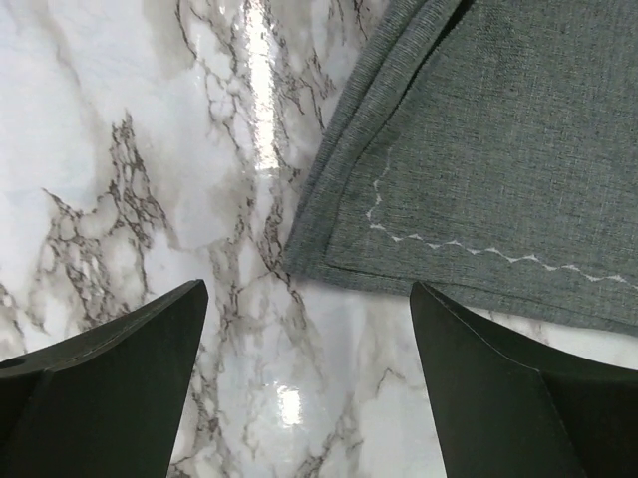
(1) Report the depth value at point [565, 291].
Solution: Roughly 21.1 centimeters.
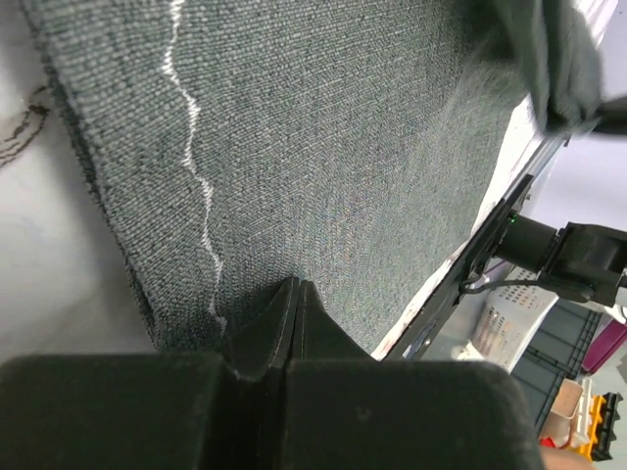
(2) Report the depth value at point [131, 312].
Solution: Roughly 9.7 centimeters.
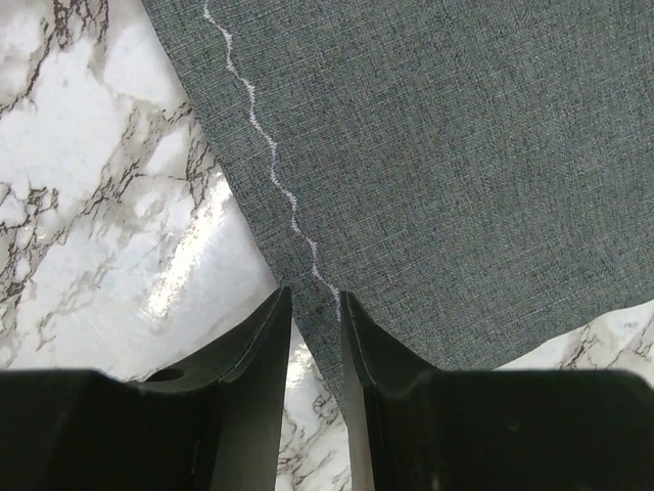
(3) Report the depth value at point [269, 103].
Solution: Roughly 16.2 centimeters.
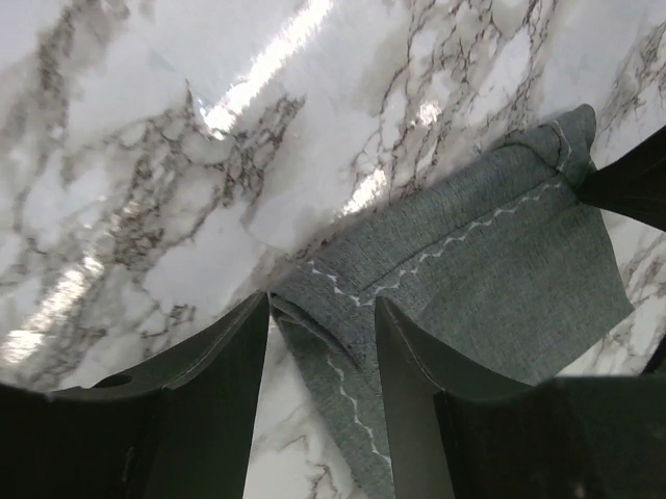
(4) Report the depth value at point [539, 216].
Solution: Roughly 27.5 centimeters.
